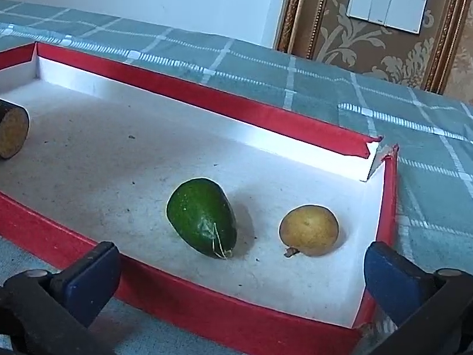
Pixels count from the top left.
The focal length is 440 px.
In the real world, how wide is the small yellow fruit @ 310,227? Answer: 3 cm.
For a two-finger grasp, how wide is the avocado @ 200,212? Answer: 3 cm.
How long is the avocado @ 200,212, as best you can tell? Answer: 4 cm.
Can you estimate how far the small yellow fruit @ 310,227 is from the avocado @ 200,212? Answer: 6 cm.
